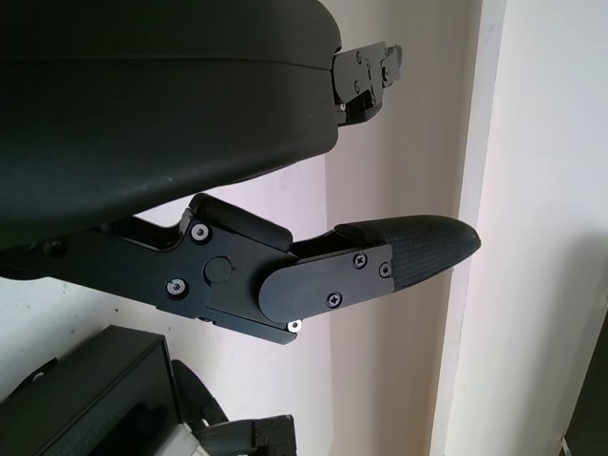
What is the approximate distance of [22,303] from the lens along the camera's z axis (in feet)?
0.42

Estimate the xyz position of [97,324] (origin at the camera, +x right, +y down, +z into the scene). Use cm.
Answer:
(-8.7, 4.2, 15.6)

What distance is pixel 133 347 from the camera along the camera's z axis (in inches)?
5.62

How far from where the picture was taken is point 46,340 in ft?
0.45

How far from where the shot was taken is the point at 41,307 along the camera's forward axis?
5.24 inches

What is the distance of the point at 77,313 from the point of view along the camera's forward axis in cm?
14.7

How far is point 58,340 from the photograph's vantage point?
5.53 inches

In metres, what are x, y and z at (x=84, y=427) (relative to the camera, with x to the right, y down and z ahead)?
(-0.069, 0.064, 0.116)

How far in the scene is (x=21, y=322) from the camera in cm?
12.7

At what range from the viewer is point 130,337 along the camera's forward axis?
148 millimetres

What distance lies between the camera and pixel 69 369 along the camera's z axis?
0.13 metres

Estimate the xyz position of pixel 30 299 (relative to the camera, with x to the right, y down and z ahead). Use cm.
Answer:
(-9.6, 2.6, 13.0)
